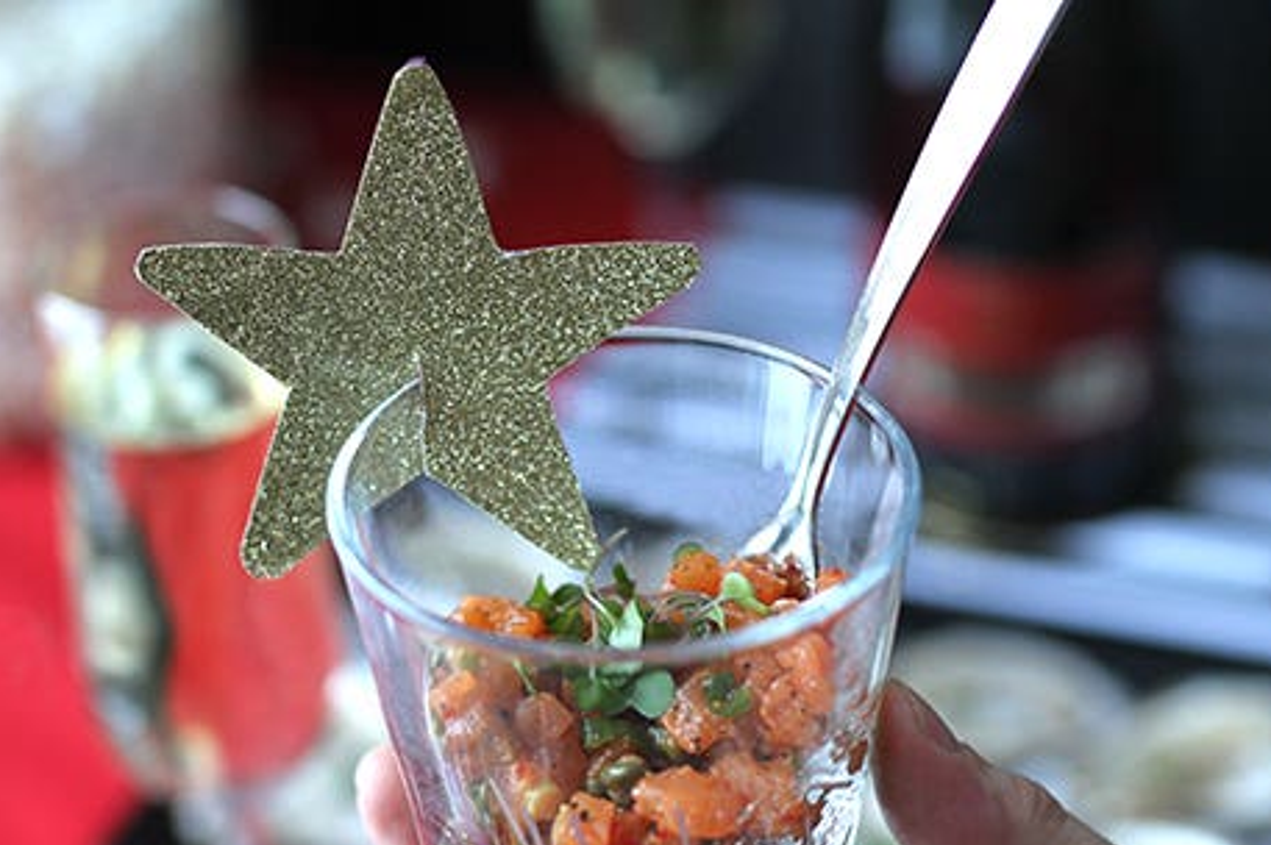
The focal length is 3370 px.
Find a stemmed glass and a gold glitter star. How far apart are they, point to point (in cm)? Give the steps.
Stemmed glass: pixel (179, 562), depth ≈ 63.7 cm
Gold glitter star: pixel (421, 332), depth ≈ 46.3 cm
Offset in the image plane ≈ 6.5 cm
Depth offset = 63.7 - 46.3 = 17.4 cm
Total distance = sqrt(offset in the image plane^2 + depth offset^2) = sqrt(6.5^2 + 17.4^2) = 18.6 cm
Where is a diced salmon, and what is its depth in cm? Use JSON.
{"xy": [688, 804], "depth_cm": 43.3}
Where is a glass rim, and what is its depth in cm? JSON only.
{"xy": [654, 649], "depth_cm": 42.0}
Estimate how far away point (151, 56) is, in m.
0.89
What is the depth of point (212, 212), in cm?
68.3
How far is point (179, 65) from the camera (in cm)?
89.6
